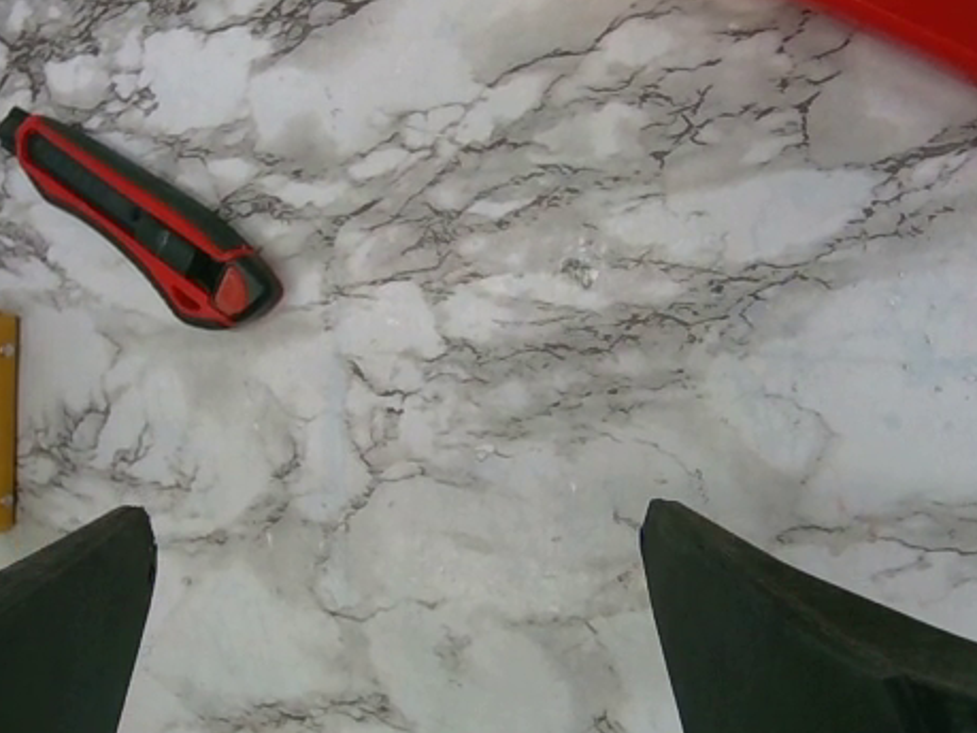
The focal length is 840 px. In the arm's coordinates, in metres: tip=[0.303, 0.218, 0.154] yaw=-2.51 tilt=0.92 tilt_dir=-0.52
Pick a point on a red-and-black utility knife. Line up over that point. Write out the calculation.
Red-and-black utility knife: pixel (190, 252)
Spot straight below the gripper: (608, 448)
Error right in the image ≈ -0.154 m
Error up in the image ≈ 0.071 m
Image right, in the arm's axes = (cos(yaw), sin(yaw)) = (cos(-2.51), sin(-2.51)) = (-0.807, -0.590)
Image up, in the arm's axes = (-sin(yaw), cos(yaw)) = (0.590, -0.807)
Move = error right * image right + error up * image up = -0.154 * (-0.807, -0.590) + 0.071 * (0.590, -0.807) = (0.166, 0.034) m
Target = tip + move = (0.303, 0.218) + (0.166, 0.034) = (0.469, 0.252) m
Length of the move = sqrt(0.166^2 + 0.034^2) = 0.169 m
Lined up before the move (within 0.02 m)? 0.169 >= 0.02, so no
